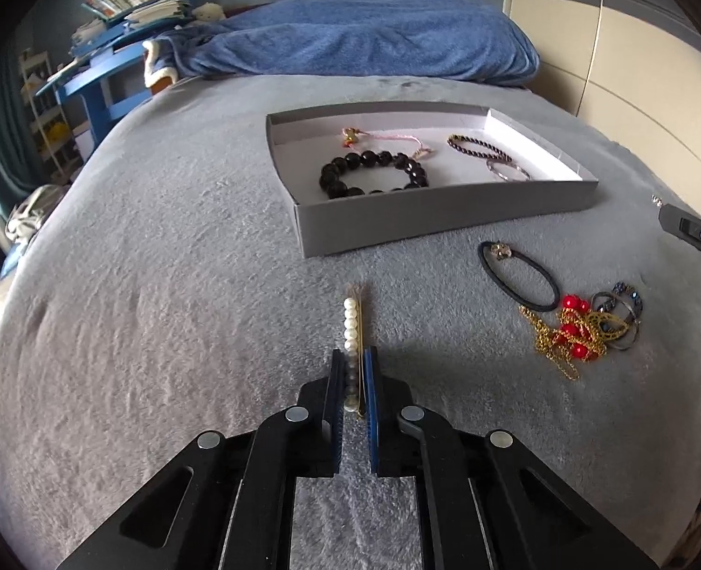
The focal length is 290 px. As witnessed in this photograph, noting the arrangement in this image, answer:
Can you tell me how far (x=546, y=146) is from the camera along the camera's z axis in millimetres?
245

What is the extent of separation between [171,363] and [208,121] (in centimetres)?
40.6

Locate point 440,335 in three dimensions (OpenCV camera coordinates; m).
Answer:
(0.043, 0.024, 0.130)

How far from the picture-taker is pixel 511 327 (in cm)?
13.2

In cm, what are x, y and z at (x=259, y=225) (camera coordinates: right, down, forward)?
(-6.1, -4.0, 18.3)

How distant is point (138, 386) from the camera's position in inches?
4.17

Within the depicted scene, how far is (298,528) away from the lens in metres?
0.074

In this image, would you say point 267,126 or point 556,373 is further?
point 267,126

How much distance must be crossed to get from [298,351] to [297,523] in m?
0.074

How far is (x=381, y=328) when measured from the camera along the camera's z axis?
5.25 inches

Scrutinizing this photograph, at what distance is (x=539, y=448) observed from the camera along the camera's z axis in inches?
3.53

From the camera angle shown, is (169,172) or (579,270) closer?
(579,270)

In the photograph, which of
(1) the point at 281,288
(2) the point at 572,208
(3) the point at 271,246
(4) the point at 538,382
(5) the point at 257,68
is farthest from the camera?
(5) the point at 257,68

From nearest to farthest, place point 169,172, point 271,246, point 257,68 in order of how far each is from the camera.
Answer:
point 271,246 → point 169,172 → point 257,68

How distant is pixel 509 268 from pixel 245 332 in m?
0.156

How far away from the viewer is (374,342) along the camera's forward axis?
0.129 metres

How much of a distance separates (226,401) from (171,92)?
76.7 centimetres

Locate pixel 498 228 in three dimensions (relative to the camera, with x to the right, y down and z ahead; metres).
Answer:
(0.106, -0.041, 0.184)

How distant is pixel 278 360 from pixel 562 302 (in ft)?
0.537

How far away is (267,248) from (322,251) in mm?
37

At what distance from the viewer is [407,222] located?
15.9 cm

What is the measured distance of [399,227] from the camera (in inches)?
6.33
